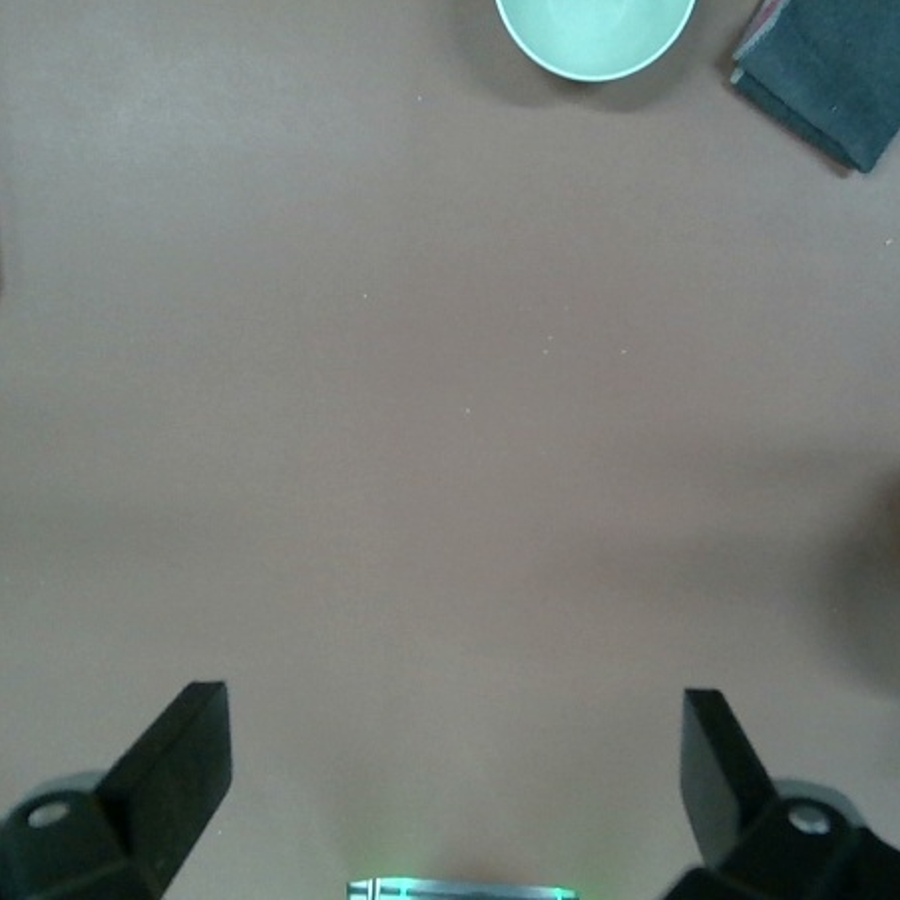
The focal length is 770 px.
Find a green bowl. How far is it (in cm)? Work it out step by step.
Position in the image: (594, 12)
Opposite edges: (500, 12), (689, 12)
Span in pixels = 689 − 500 = 189 px
Actual span ≈ 11.2 cm
Distance = focal length × actual span / span in pixels = 770 × 11.2 / 189 = 45.6 cm
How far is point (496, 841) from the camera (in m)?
0.634
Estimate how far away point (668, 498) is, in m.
0.566
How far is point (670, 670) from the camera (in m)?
0.598
